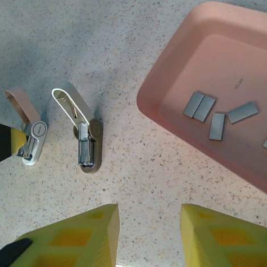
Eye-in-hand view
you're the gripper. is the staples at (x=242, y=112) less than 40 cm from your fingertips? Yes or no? Yes.
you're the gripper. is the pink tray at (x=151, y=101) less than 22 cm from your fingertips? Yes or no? Yes.
